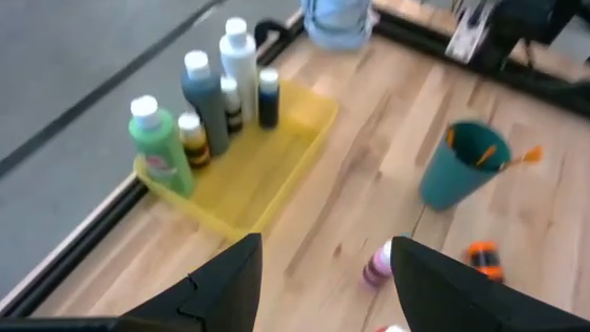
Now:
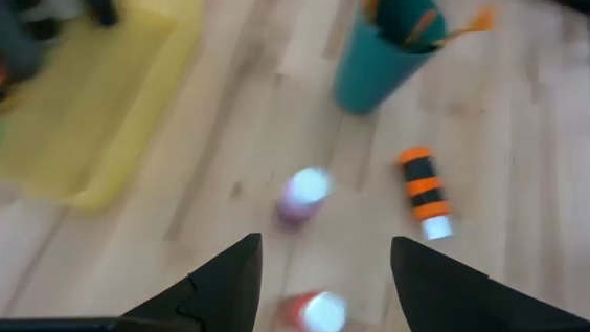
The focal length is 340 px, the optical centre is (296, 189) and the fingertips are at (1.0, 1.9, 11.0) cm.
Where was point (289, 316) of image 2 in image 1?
out of view
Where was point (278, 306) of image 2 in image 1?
out of view
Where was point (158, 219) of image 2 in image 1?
[281, 259]
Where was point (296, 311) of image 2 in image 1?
out of view
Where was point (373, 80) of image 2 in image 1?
[450, 186]
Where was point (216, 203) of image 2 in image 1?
[322, 256]
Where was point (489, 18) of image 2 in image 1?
[539, 153]
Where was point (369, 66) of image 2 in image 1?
[448, 176]
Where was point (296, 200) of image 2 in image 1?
[382, 263]
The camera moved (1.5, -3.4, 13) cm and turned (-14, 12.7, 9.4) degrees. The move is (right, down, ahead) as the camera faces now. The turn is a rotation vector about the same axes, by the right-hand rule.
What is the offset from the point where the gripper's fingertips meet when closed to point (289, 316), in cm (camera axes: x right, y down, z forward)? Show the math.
Match in image 1: out of view, so can't triangulate
Estimated depth ≈ 30.2 cm
Right of the camera = (x − centre x) × depth ÷ focal length = (289 − 296) × 30.2 ÷ 340 = -0.6 cm
Down from the camera = (y − centre y) × depth ÷ focal length = (316 − 189) × 30.2 ÷ 340 = 11.3 cm
Offset = (right, down, depth) − fingertips = (-0.6, 11.3, 30.2) − (1.0, 1.9, 11.0) = (-1.6, 9.4, 19.2) cm
Would closing now pinch that exact spot? no
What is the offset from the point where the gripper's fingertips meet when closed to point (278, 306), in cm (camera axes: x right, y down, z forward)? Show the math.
Match in image 1: out of view, so can't triangulate
Estimated depth ≈ 31.1 cm
Right of the camera = (x − centre x) × depth ÷ focal length = (278 − 296) × 31.1 ÷ 340 = -1.6 cm
Down from the camera = (y − centre y) × depth ÷ focal length = (306 − 189) × 31.1 ÷ 340 = 10.7 cm
Offset = (right, down, depth) − fingertips = (-1.6, 10.7, 31.1) − (1.0, 1.9, 11.0) = (-2.6, 8.8, 20.1) cm
Would closing now pinch that exact spot? no
